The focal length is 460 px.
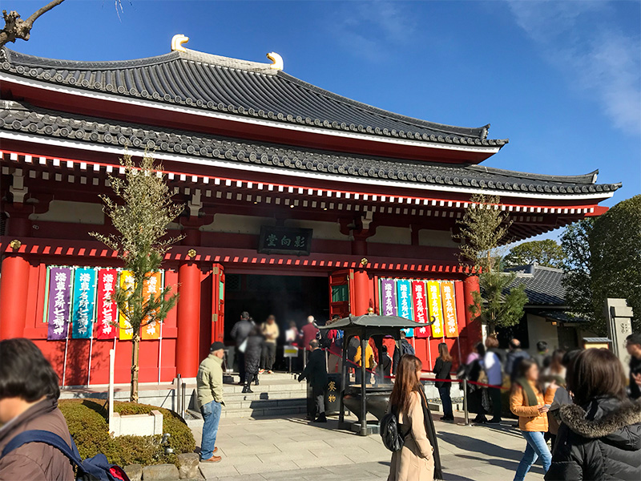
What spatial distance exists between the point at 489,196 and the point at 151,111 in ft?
32.3

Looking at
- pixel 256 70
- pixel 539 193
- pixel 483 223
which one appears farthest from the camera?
pixel 256 70

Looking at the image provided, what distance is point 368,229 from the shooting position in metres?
14.1

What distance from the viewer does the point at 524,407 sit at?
560cm

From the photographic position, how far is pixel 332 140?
14969mm

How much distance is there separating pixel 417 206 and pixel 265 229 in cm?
434

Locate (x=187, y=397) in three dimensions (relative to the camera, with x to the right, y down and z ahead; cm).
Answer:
(-317, 374, 1111)

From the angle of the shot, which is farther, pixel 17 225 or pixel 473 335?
pixel 473 335

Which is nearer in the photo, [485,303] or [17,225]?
[17,225]

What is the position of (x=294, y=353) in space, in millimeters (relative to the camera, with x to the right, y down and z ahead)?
(-703, 3061, 12547)

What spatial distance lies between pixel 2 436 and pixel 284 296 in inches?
775

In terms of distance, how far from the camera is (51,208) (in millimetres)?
11383

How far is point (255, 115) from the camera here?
13781mm

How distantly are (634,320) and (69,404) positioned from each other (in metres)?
21.3

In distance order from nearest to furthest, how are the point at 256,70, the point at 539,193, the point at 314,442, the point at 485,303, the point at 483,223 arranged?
1. the point at 314,442
2. the point at 483,223
3. the point at 539,193
4. the point at 485,303
5. the point at 256,70

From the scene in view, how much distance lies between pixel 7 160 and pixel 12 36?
152 inches

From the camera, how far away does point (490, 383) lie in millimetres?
1801

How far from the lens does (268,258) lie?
13.1 meters

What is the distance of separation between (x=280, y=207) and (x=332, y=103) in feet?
29.7

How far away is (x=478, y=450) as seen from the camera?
8547 mm

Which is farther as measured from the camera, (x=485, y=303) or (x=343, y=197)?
(x=485, y=303)

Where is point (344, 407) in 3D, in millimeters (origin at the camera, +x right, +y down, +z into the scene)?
(521, 3682, 10242)

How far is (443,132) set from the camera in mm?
18891
